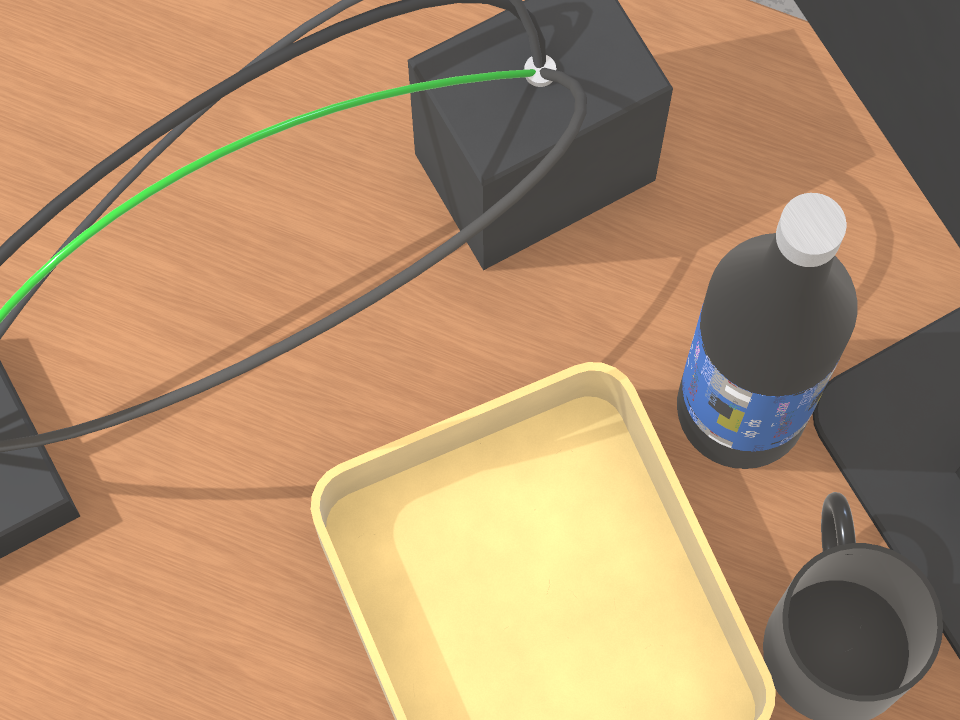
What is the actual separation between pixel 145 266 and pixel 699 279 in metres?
0.328

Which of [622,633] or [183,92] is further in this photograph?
[183,92]

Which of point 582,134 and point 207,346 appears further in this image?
point 207,346

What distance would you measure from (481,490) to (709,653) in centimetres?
15.9

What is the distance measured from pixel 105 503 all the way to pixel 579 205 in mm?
324

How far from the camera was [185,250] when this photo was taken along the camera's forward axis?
1.351m

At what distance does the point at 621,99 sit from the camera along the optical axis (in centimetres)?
122.8

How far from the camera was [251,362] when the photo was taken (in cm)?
114.7

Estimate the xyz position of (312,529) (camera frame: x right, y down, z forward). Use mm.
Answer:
(-96, 97, 1301)

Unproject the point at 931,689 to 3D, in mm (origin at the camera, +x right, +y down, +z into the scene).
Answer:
(252, 184, 1274)

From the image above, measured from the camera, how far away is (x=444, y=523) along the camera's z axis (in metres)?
1.299

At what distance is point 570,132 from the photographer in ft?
3.787

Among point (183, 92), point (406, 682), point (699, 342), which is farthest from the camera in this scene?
point (183, 92)

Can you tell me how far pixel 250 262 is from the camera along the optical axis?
1349mm

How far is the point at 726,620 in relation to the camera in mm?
1255

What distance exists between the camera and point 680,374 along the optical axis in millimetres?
1328

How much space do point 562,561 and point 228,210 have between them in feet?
0.954
